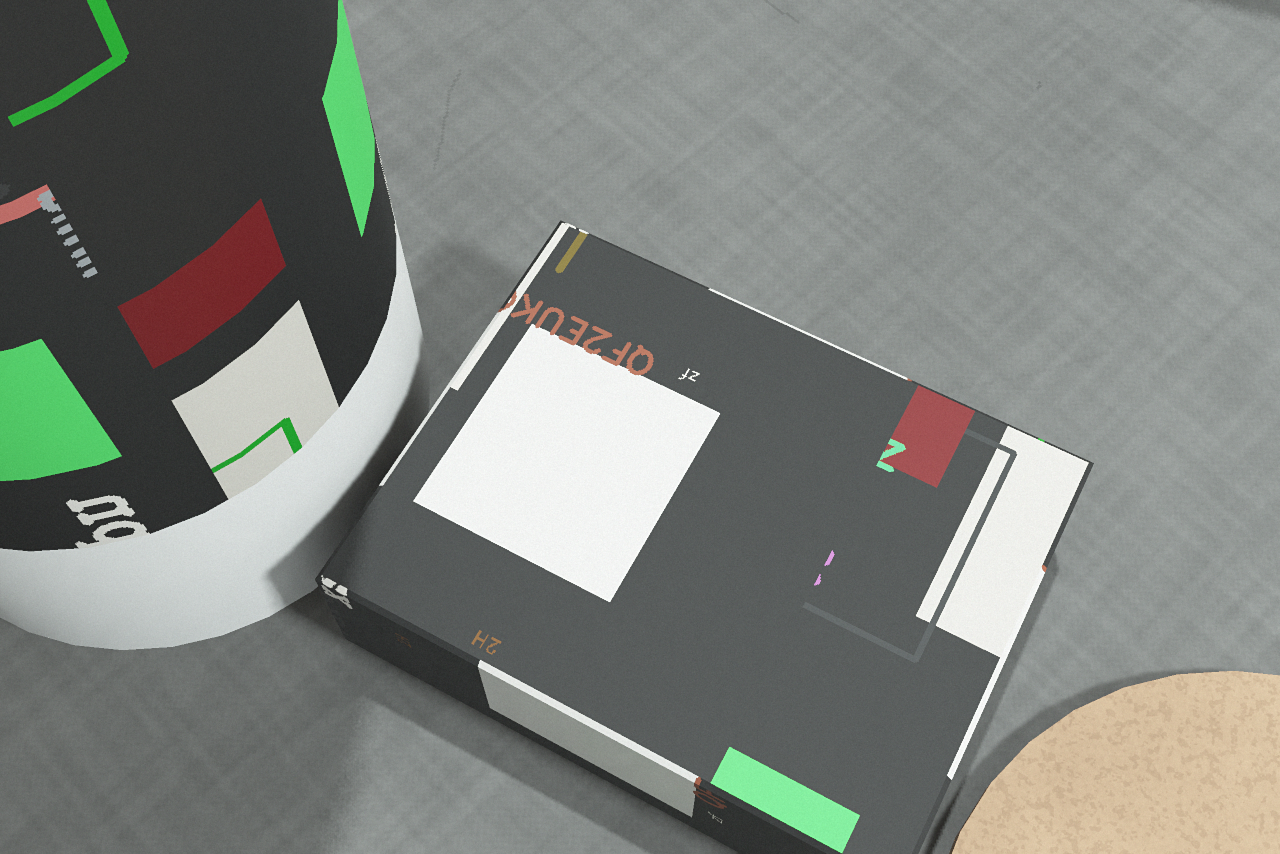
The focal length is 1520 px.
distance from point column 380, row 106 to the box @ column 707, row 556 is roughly twelve centimetres
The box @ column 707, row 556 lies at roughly twenty-one centimetres from the camera.
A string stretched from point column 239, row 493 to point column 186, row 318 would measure four centimetres.
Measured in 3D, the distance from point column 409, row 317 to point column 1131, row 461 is twelve centimetres.
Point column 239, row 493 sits twenty centimetres from the camera.
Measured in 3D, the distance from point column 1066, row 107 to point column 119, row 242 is nineteen centimetres.
